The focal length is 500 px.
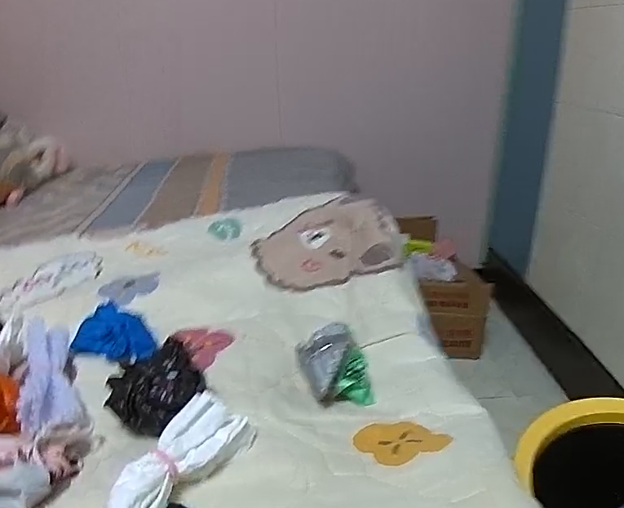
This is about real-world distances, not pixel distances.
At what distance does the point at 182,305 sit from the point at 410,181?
4.954 ft

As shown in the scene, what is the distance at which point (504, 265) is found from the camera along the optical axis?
1815 mm

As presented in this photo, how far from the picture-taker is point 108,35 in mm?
1658

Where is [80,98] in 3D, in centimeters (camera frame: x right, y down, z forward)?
(-90.1, -62.9, 172.8)

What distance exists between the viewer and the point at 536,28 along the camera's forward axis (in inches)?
58.87

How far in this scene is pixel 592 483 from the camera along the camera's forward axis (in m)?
0.43

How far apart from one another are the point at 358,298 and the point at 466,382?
1001 mm

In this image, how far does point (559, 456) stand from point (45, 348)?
1.653 ft

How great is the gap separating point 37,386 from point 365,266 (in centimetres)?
36.6

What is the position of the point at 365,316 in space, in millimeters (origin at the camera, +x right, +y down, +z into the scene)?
(53, 63, 500)

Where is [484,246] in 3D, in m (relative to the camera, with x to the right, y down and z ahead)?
(0.711, -0.046, 2.014)

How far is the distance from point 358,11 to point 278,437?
66.46 inches

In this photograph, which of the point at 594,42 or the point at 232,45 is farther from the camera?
the point at 232,45

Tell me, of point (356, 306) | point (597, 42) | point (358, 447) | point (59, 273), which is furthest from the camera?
point (597, 42)

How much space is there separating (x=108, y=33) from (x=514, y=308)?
6.033ft

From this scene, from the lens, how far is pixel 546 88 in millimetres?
1451

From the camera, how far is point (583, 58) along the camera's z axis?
1220 mm

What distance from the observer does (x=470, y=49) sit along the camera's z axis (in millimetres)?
1719

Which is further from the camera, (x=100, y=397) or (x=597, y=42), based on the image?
(x=597, y=42)

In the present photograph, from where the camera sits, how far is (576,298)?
4.218ft

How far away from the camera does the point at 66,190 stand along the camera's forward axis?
4.871 feet

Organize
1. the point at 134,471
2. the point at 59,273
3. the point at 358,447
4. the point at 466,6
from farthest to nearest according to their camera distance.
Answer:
the point at 466,6
the point at 59,273
the point at 358,447
the point at 134,471

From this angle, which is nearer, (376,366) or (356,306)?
(376,366)
